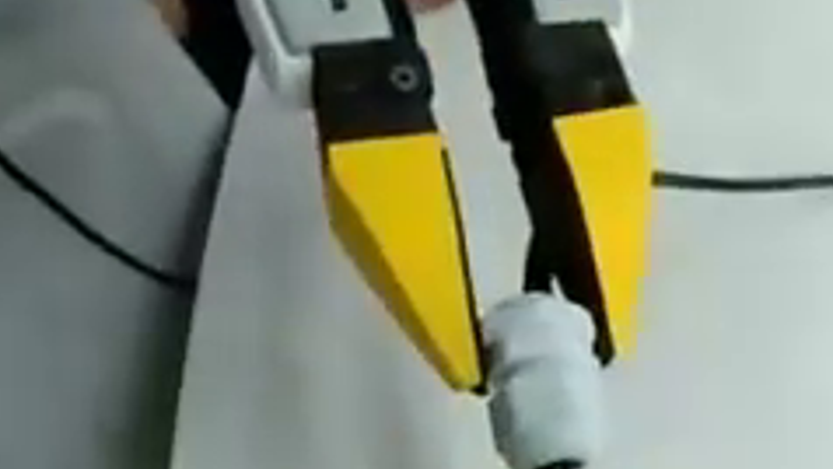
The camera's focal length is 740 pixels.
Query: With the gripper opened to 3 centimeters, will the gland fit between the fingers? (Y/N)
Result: Y
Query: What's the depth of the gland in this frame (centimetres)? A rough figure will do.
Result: 12 centimeters
